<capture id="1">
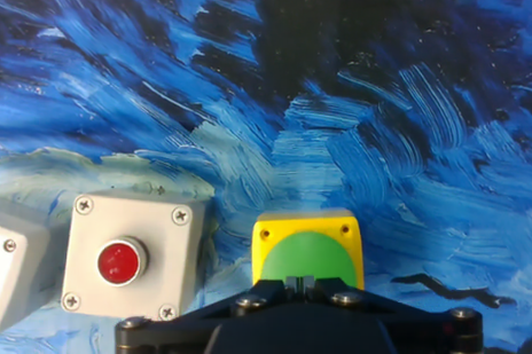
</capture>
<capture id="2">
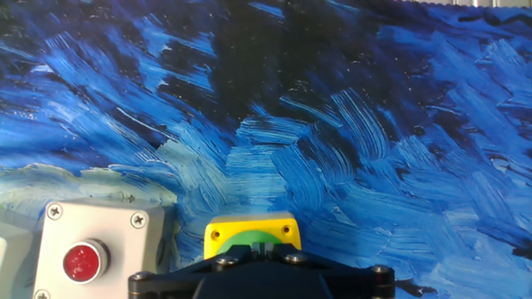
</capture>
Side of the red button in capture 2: left.
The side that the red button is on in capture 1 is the left.
